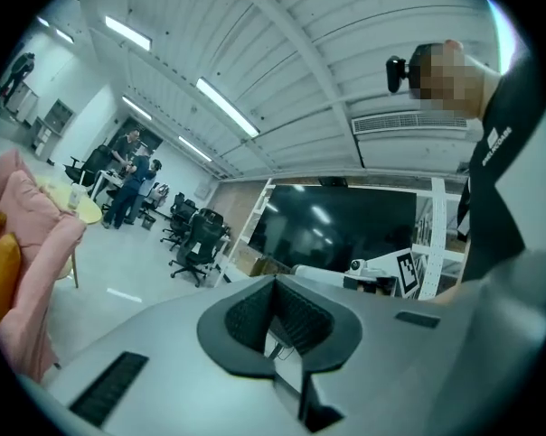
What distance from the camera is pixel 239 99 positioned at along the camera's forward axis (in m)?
1.779

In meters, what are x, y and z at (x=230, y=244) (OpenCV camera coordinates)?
(-1.021, 0.629, 3.134)

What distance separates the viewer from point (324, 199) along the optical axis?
40.03 inches

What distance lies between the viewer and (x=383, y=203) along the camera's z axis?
717 millimetres

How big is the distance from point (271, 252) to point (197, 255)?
1304 millimetres

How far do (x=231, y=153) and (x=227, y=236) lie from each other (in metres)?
2.503

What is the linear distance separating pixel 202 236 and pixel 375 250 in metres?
1.961

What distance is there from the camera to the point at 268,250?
3.679 feet

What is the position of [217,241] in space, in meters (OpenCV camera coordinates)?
(-0.830, 0.356, 1.939)

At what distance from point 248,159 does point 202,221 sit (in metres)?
2.638

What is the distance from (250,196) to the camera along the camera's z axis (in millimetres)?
3576

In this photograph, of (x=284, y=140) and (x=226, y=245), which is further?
(x=226, y=245)

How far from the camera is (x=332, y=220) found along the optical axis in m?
0.905

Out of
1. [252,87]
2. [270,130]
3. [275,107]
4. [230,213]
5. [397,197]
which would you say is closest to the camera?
[397,197]

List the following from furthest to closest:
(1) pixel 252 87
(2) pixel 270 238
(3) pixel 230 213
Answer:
(3) pixel 230 213 > (1) pixel 252 87 > (2) pixel 270 238

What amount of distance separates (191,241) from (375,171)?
9.010ft

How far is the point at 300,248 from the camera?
0.960 meters

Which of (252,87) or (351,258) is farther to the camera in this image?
(252,87)

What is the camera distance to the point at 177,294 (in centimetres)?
134.5

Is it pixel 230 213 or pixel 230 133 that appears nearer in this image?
pixel 230 133

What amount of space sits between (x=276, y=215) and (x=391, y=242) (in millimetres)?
908

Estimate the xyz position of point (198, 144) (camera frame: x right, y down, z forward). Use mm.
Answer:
(-2355, -2290, 3631)

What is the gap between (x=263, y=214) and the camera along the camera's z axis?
1348 millimetres
